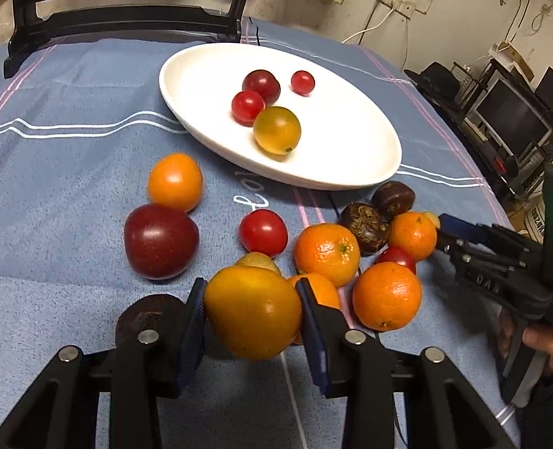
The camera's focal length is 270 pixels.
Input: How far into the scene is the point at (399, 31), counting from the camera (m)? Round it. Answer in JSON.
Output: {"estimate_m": 0.95}
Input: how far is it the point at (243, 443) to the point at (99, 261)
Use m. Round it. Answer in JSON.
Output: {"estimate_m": 0.13}
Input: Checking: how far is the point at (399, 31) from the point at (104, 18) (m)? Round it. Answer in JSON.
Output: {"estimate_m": 1.26}
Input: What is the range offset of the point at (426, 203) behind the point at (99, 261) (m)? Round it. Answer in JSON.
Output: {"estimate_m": 0.15}
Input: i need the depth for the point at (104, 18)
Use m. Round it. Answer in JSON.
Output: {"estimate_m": 0.25}
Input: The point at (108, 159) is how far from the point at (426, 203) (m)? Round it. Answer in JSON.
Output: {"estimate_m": 0.32}
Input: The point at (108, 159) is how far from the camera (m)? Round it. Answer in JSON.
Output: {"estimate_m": 0.17}
